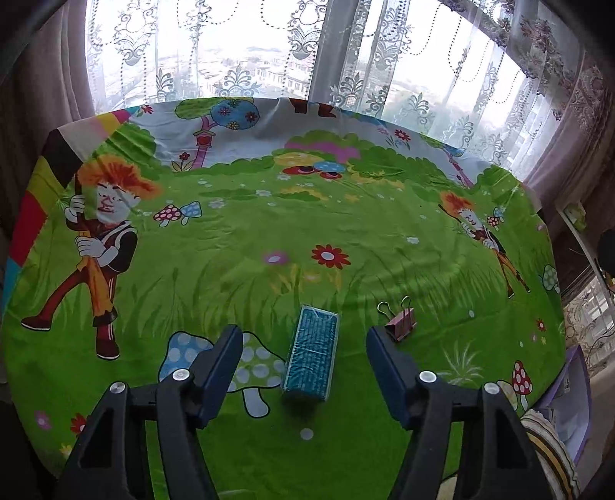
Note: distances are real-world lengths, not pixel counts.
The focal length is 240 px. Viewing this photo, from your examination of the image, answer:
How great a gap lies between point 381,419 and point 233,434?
0.115 meters

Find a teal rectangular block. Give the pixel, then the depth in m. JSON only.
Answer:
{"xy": [311, 354], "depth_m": 0.155}

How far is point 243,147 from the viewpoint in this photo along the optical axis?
378 mm

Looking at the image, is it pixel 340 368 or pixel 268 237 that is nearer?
pixel 340 368

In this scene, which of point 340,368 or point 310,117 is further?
point 310,117

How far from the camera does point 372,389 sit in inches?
6.71

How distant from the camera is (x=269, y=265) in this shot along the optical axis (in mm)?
230

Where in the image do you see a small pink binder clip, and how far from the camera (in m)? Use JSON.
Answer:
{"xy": [402, 323], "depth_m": 0.200}

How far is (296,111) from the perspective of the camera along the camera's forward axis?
1.360 ft

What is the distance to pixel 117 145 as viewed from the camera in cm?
23.7

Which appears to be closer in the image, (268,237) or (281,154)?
(268,237)

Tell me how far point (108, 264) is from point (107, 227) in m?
0.053

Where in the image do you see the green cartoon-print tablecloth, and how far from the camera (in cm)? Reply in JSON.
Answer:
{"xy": [346, 231], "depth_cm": 28.1}

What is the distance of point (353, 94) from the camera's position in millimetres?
453

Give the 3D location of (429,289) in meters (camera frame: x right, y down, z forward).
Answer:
(0.146, 0.026, 0.245)

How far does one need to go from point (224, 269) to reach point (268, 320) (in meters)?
0.067

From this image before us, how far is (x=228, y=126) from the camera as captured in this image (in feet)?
1.233

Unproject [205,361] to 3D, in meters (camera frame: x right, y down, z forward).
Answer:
(-0.039, 0.038, 0.083)

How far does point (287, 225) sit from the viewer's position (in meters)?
0.269

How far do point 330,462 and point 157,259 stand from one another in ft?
0.795
